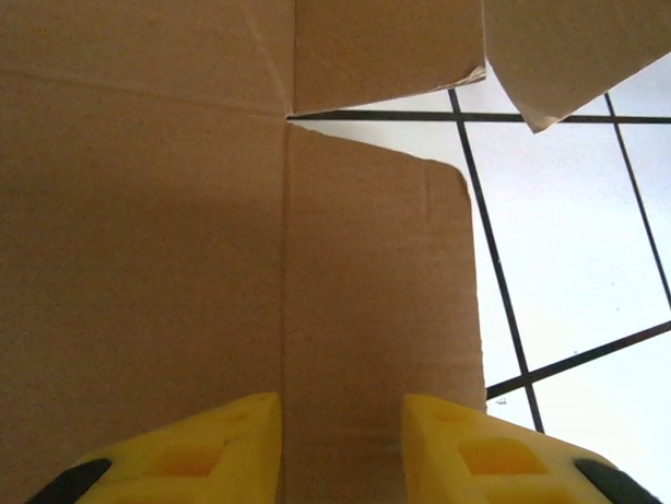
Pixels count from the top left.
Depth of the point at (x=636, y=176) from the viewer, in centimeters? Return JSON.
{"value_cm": 20.8}
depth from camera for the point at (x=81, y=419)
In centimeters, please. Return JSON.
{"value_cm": 8.8}
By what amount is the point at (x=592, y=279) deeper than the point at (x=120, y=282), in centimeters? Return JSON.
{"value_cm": 8.1}
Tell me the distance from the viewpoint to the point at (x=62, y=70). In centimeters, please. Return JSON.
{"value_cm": 10.4}
